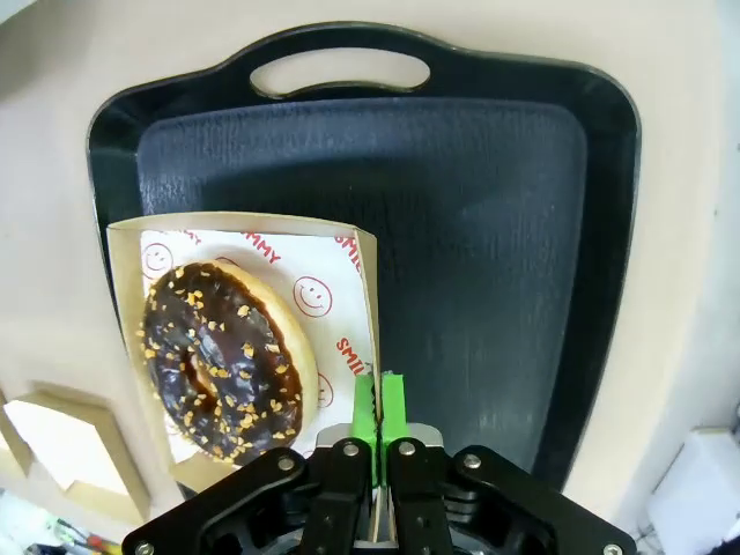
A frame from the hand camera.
Comparing point <540, 352> with point <230, 268>, the object at greater depth is point <540, 352>.
Comparing point <668, 147> with point <639, 269>, the object at greater depth is point <639, 269>.
The depth of point <346, 197> is 209 millimeters.
